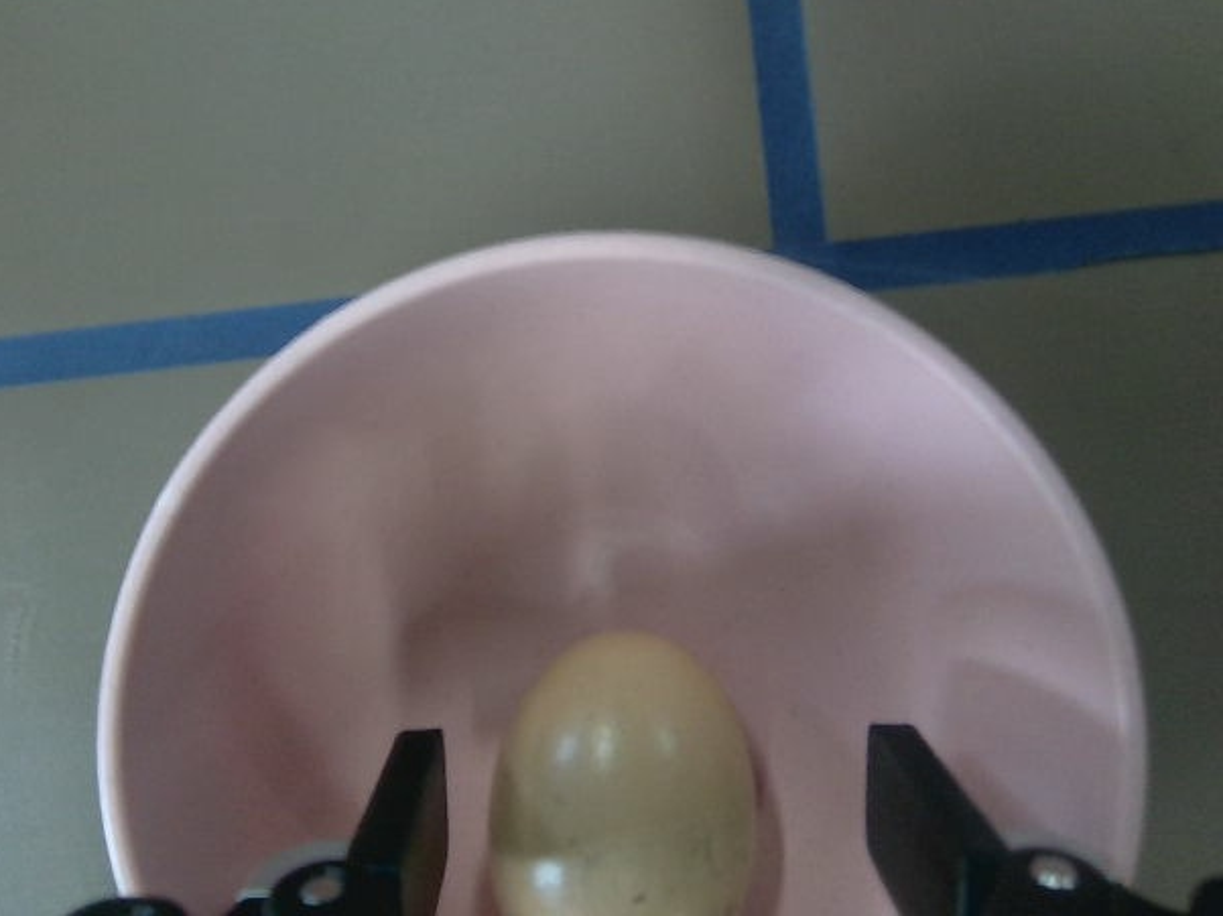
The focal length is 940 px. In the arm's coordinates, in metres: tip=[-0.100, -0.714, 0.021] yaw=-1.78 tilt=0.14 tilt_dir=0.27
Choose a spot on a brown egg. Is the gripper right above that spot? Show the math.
Brown egg: at (624, 772)
Where the gripper would land: (651, 769)
Offset right in the image ≈ -0.004 m
Offset up in the image ≈ 0.003 m
Image right, in the arm's axes = (cos(yaw), sin(yaw)) = (cos(-1.78), sin(-1.78)) = (-0.208, -0.978)
Image up, in the arm's axes = (-sin(yaw), cos(yaw)) = (0.978, -0.208)
Move = offset right · image right + offset up · image up = -0.004 · (-0.208, -0.978) + 0.003 · (0.978, -0.208) = (0.004, 0.003) m
Goal = tip + move = (-0.100, -0.714) + (0.004, 0.003) = (-0.096, -0.711) m
Distance to move = √(0.004² + 0.003²) = 0.005 m
Lined up (within 0.02 m)? 0.005 < 0.02, so yes
